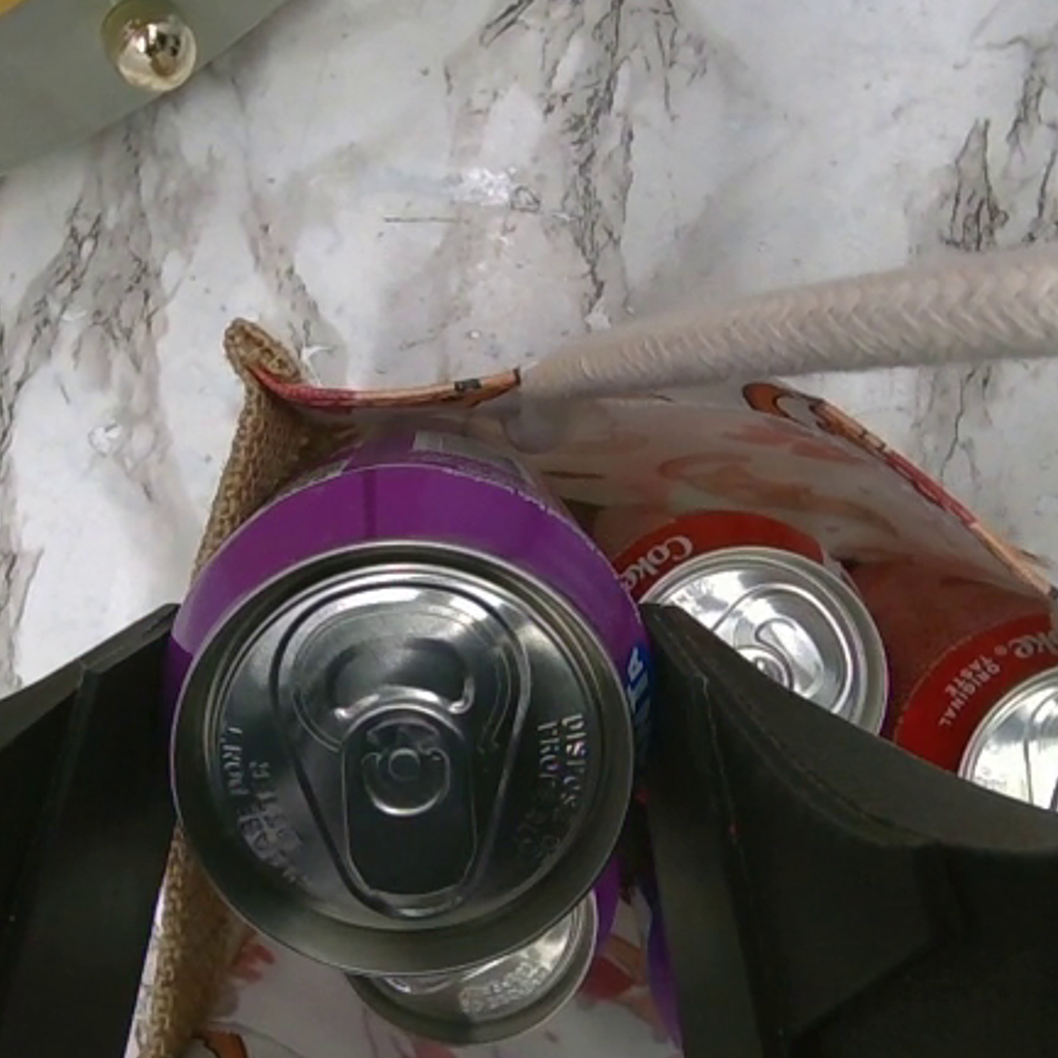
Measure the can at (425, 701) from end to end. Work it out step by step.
Physical size: about 6.1 cm
Edge pixels: (212, 879), (601, 556)
Size in pixels = sqrt((601 - 212)^2 + (879 - 556)^2) = 506 px
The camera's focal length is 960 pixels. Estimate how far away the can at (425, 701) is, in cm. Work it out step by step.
Depth = focal length * physical size / size in pixels = 960 * 6.1 / 506 = 11.6 cm
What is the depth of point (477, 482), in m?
0.119
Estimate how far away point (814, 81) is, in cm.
29.1
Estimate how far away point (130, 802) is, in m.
0.111
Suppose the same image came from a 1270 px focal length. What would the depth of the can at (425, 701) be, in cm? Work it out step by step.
Depth = focal length * physical size / size in pixels = 1270 * 6.1 / 506 = 15.3 cm
